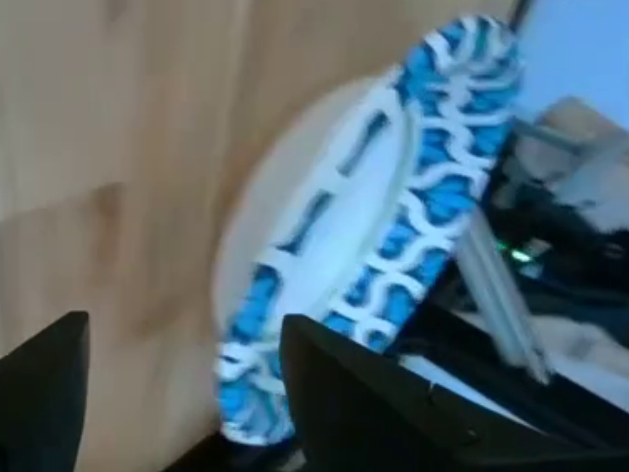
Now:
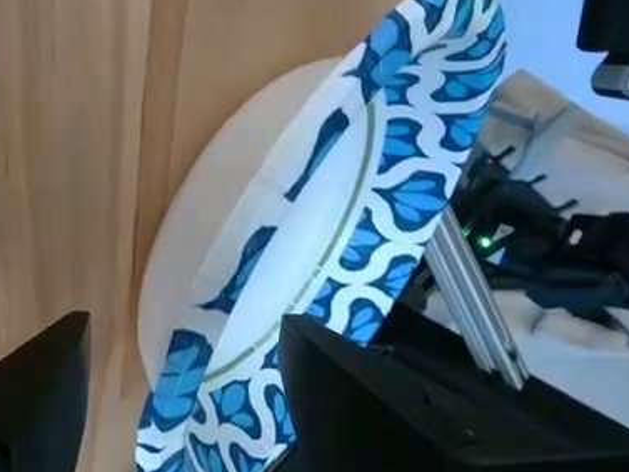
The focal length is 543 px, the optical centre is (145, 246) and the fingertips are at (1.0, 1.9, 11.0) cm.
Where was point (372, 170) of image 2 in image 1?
[409, 172]
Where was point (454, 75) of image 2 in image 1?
[479, 93]
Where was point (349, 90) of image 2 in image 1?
[390, 98]
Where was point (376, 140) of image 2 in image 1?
[412, 146]
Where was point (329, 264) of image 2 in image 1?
[368, 253]
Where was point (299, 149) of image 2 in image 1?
[350, 140]
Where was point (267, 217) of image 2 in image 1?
[324, 186]
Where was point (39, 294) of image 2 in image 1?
[147, 246]
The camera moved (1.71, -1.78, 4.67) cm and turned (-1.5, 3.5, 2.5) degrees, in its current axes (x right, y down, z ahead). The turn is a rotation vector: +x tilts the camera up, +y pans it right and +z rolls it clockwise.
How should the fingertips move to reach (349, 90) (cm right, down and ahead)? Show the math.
Same point in image 1: (390, 98)
Lens distortion: small, but the point shifts too little to triangulate reliably
Depth ≈ 12.2 cm
Right of the camera = (x - centre x) × depth / focal length = (349 - 145) × 12.2 / 543 = 4.6 cm
Down from the camera = (y - centre y) × depth / focal length = (90 - 246) × 12.2 / 543 = -3.5 cm
From the fingertips = (right, down, depth) - fingertips = (4.6, -3.5, 12.2) - (1.0, 1.9, 11.0) = (3.6, -5.4, 1.2) cm
Is that point where the fingertips would close? no
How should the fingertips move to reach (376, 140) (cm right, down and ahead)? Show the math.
Same point in image 1: (412, 146)
Lens distortion: small, but the point shifts too little to triangulate reliably
Depth ≈ 24.5 cm
Right of the camera = (x - centre x) × depth / focal length = (376 - 145) × 24.5 / 543 = 10.4 cm
Down from the camera = (y - centre y) × depth / focal length = (140 - 246) × 24.5 / 543 = -4.8 cm
From the fingertips = (right, down, depth) - fingertips = (10.4, -4.8, 24.5) - (1.0, 1.9, 11.0) = (9.4, -6.7, 13.5) cm
Is that point where the fingertips would close? no
